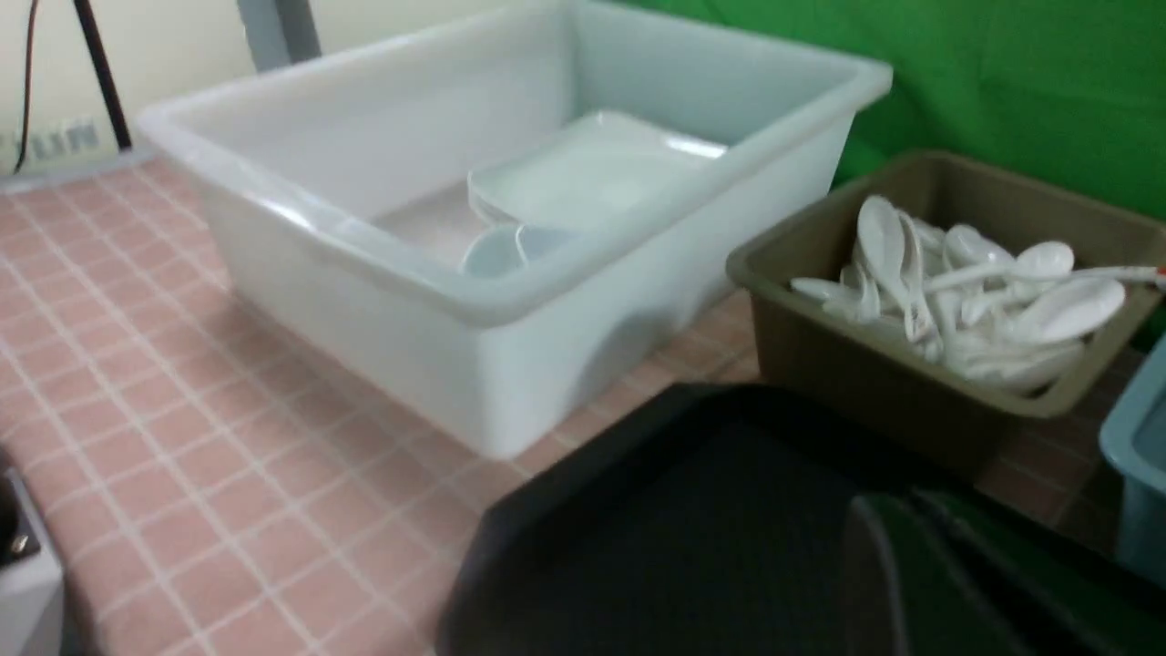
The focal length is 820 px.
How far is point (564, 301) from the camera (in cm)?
51.0
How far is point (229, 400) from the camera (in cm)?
59.4
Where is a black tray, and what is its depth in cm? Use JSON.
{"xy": [658, 552], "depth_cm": 48.4}
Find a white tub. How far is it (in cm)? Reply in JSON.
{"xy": [330, 148], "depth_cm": 77.0}
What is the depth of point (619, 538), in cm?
49.2
